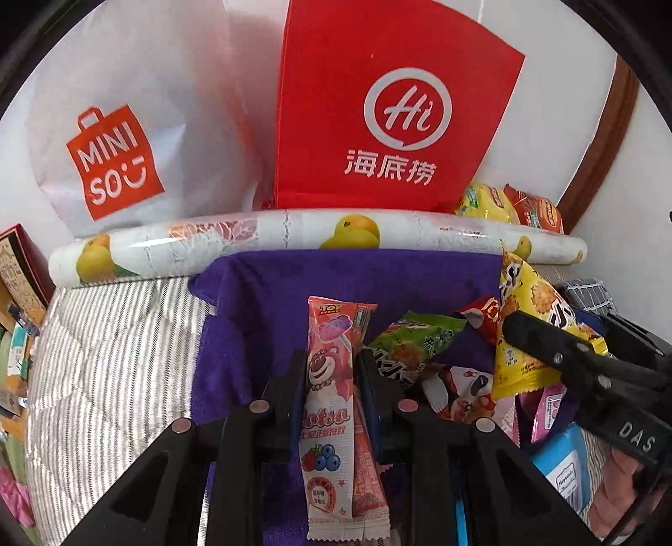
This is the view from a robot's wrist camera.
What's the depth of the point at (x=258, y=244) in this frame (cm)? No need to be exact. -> 20 cm
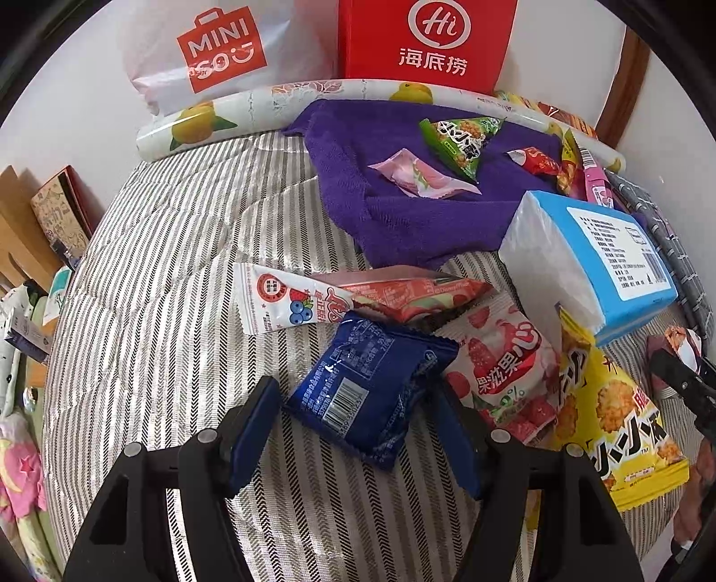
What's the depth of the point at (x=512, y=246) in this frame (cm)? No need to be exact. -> 15 cm
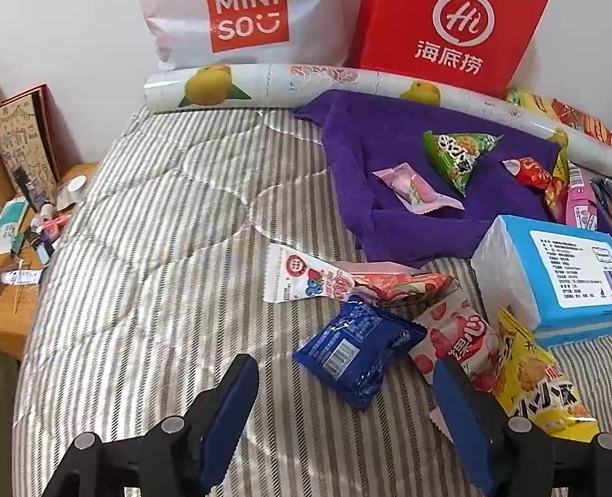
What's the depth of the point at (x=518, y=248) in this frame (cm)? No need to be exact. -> 18 cm
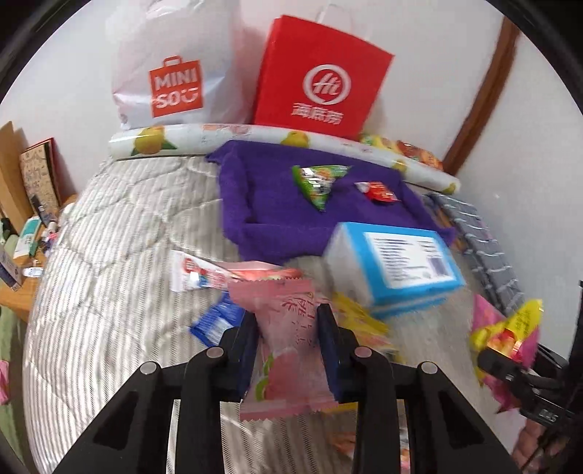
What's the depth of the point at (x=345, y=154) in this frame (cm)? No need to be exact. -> 38 cm
